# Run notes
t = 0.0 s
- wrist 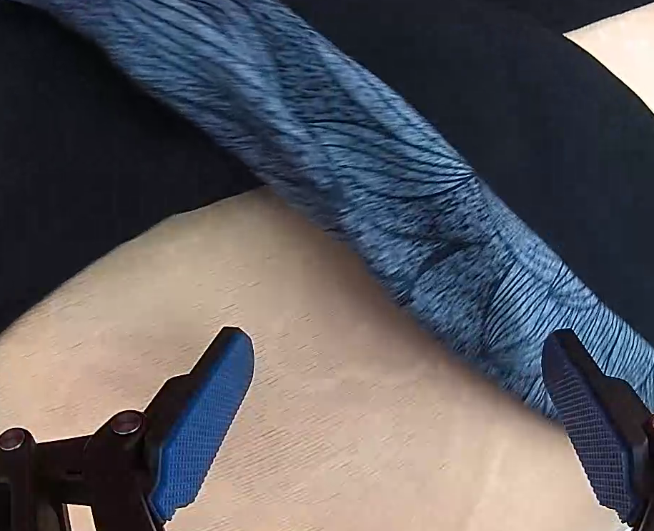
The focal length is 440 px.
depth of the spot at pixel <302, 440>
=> About 146 millimetres from the camera.
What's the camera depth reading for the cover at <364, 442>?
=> 148 millimetres.
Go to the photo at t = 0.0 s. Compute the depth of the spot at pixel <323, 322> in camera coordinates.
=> It's 154 millimetres away.
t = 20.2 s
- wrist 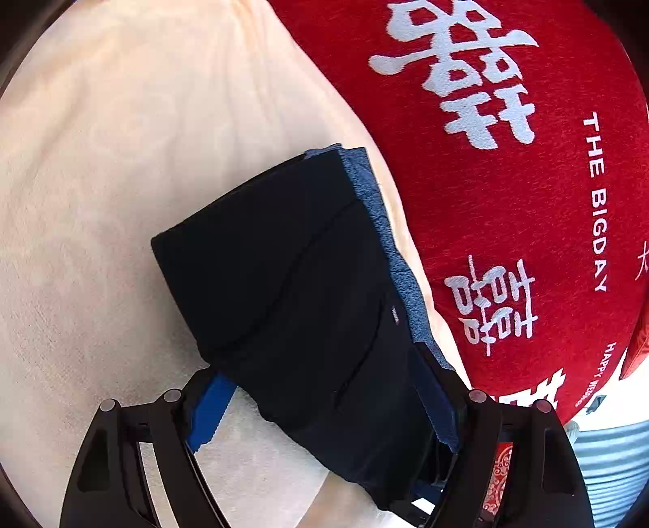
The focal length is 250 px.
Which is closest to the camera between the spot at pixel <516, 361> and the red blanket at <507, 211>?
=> That's the red blanket at <507, 211>.
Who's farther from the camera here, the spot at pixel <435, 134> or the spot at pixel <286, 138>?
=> The spot at pixel <435, 134> is more distant.
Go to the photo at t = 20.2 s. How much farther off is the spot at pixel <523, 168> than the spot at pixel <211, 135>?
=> Depth difference is 71 millimetres.
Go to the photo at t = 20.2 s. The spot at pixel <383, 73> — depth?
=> It's about 196 millimetres away.
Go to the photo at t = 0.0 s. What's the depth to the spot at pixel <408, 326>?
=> The spot at pixel <408, 326> sits about 156 millimetres away.
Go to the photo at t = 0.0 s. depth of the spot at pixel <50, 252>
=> Its depth is about 140 millimetres.
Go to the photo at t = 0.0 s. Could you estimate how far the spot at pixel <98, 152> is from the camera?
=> 142 millimetres, roughly.
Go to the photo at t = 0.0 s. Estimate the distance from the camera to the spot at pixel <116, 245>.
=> Roughly 146 millimetres.
